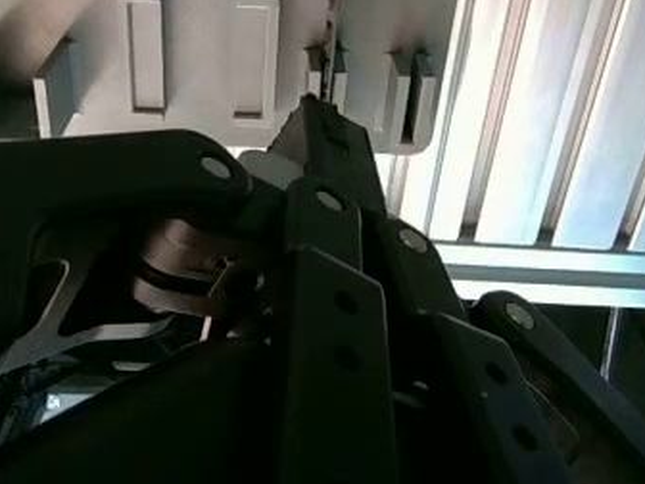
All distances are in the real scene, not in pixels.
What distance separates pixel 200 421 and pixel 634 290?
377mm

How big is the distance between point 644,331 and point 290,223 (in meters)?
1.383

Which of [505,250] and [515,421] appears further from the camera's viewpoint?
[505,250]

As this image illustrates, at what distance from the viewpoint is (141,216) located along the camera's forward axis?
10.4 centimetres

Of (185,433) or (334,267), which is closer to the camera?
(185,433)

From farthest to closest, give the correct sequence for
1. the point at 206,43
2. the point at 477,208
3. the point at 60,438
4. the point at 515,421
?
1. the point at 477,208
2. the point at 206,43
3. the point at 515,421
4. the point at 60,438

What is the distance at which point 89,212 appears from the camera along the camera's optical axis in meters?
0.095

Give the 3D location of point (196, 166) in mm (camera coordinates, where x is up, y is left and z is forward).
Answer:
(11, 19, 112)

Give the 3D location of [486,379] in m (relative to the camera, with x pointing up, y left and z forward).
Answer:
(-0.017, -0.021, 0.098)

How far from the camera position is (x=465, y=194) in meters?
0.375

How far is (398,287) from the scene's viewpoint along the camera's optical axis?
0.387 feet

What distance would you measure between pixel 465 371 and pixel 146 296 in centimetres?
4.6

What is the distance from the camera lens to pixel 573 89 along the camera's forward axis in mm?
344

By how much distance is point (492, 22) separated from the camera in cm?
32.3

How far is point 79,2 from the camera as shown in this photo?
0.996 feet

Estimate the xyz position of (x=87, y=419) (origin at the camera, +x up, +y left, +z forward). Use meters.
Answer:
(-0.017, 0.023, 0.073)

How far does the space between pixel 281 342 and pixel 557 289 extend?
1.133 ft

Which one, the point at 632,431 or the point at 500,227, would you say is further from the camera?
the point at 500,227

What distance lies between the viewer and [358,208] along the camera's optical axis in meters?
0.128

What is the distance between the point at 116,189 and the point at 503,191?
299 mm

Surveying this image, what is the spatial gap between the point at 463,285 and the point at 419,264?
286 millimetres

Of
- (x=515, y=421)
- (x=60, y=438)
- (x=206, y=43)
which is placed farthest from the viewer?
(x=206, y=43)

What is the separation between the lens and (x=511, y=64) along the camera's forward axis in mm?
335
